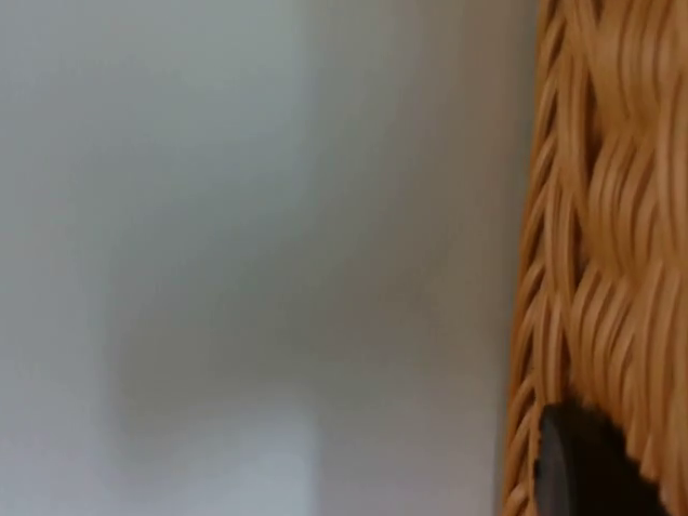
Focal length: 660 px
Operator: Work out how far the weave @ (604, 214) is from the camera's viewpoint. (Unit: inches)
Robot: 4.4
Operator: Is the spot at (596, 270) more distant from the camera than 10 in? (Y/N)
Robot: N
Operator: How do the spot at (435, 405) and the spot at (565, 328) compare, which is closer to the camera?
Robot: spot at (565, 328)
Operator: So how far away from us is the spot at (260, 145) in this picture? (Unit: inches)
Robot: 5.0
